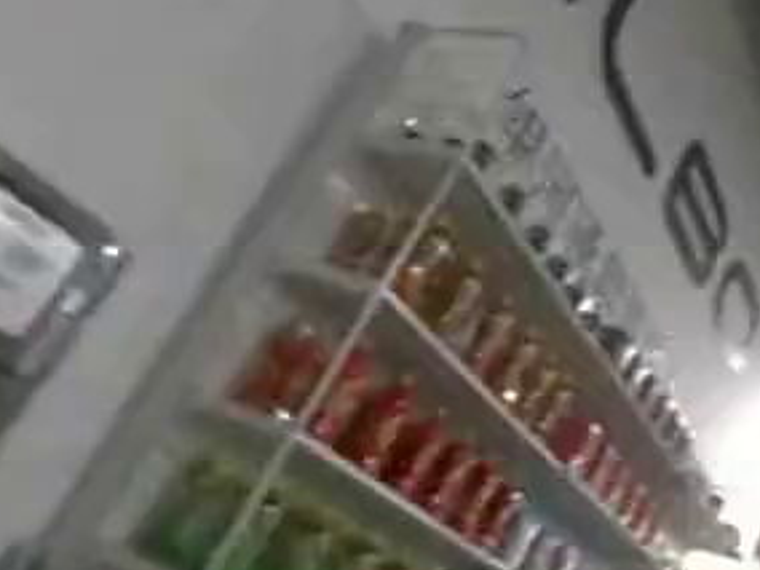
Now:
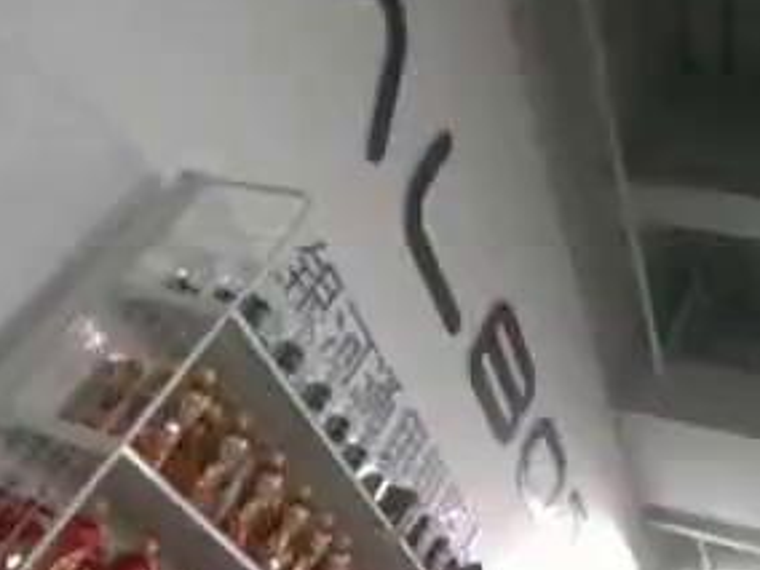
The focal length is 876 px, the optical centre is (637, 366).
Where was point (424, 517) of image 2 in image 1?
[633, 356]
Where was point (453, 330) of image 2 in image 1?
[649, 172]
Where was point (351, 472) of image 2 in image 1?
[571, 311]
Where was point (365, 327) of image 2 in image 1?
[569, 172]
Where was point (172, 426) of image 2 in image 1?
[416, 269]
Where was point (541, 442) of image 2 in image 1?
[735, 284]
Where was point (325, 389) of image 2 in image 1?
[544, 232]
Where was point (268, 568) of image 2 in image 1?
[505, 401]
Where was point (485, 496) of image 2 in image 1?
[683, 338]
